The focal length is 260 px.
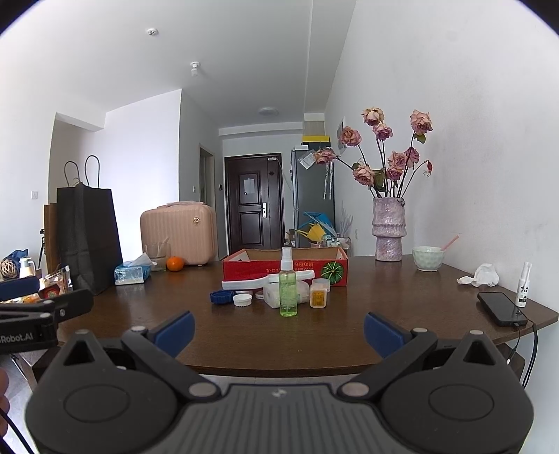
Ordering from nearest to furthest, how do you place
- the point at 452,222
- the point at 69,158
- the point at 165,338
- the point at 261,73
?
the point at 165,338 < the point at 452,222 < the point at 261,73 < the point at 69,158

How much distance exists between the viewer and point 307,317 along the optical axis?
471mm

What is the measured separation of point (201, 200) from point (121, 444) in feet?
14.214

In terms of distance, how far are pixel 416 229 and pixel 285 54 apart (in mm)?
2419

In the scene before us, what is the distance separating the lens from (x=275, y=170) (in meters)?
5.124

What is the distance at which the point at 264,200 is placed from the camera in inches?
205.59

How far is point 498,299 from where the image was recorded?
399mm

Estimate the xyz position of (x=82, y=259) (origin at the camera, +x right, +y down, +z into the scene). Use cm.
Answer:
(-56.4, 2.2, 58.4)

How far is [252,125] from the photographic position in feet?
15.345

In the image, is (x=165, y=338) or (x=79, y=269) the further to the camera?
(x=79, y=269)

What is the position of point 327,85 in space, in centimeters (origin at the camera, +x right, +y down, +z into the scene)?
(60.4, -216.5, 283.8)

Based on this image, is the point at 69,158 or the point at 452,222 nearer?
the point at 452,222

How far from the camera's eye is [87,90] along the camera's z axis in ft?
7.010

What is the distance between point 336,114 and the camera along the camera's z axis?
2.754 m

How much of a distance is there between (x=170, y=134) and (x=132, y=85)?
2.972 ft

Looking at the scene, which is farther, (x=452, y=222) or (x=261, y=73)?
(x=261, y=73)

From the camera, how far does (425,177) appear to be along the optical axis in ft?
3.082

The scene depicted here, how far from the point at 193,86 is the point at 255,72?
2.907 feet

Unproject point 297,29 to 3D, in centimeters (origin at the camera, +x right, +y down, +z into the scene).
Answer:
(15.4, -207.5, 175.3)

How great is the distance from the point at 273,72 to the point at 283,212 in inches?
116.62

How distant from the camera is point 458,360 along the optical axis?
0.059 meters

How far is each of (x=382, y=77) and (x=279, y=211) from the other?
4.107 meters

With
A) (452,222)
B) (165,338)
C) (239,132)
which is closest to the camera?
(165,338)
